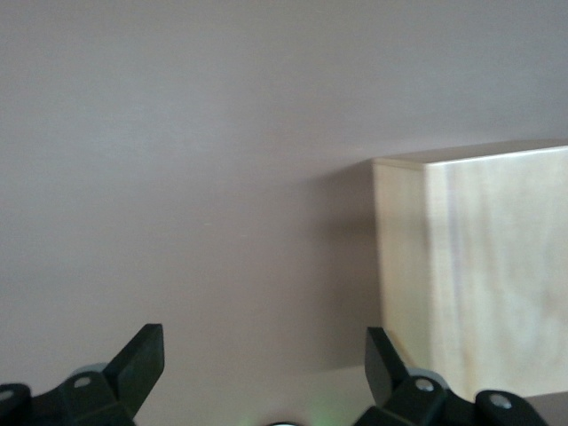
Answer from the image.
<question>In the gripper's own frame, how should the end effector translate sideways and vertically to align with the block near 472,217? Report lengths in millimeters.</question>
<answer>Move 239mm right and 38mm up.</answer>
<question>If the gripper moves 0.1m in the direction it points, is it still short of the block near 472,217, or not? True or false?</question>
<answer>true</answer>
